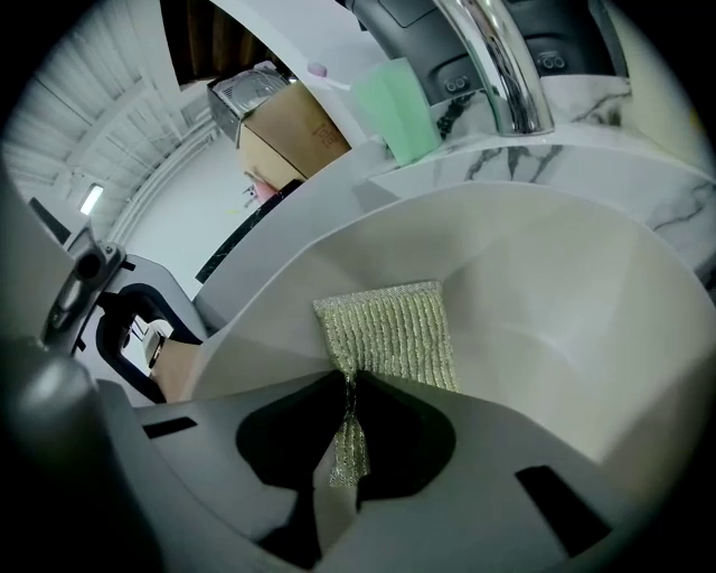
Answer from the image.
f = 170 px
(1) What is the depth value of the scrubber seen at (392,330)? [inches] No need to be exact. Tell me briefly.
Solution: 4 in, roughly.
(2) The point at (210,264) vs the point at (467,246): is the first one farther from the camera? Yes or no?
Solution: Yes
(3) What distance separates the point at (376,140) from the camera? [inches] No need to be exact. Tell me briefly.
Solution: 8 in or so.
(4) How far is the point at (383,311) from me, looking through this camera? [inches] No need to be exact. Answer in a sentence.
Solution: The camera is 4 in from the point at (383,311).
